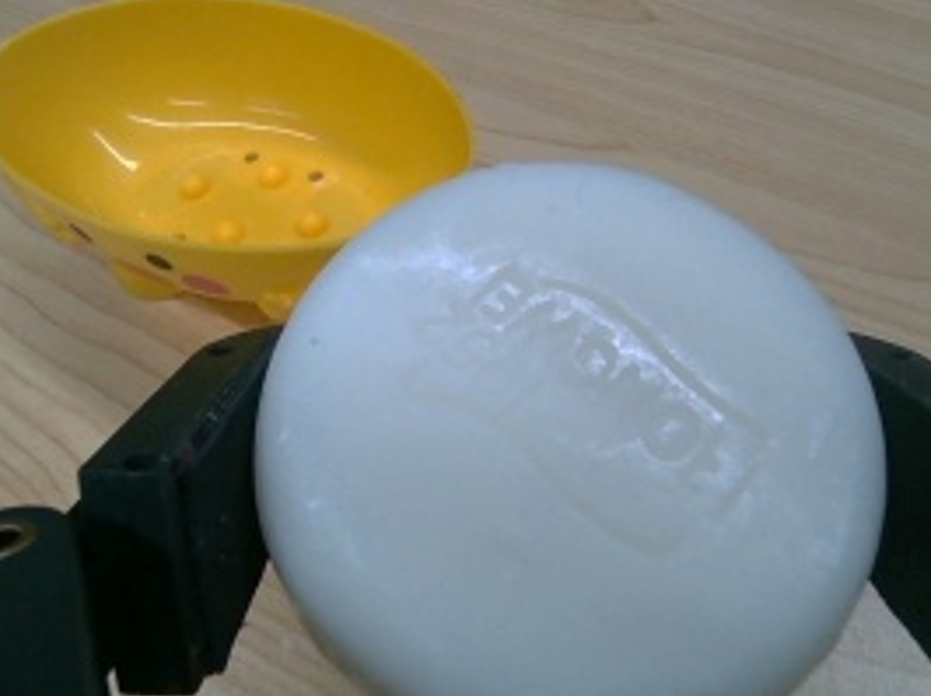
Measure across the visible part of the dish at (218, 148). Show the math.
True size ≈ 8.2 cm
Edges: (67, 244), (337, 21)
Apparent size = √((337 − 67)² + (244 − 21)²) = 350 px
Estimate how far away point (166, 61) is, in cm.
20.0
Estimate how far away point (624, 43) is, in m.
0.260
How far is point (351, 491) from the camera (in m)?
0.071
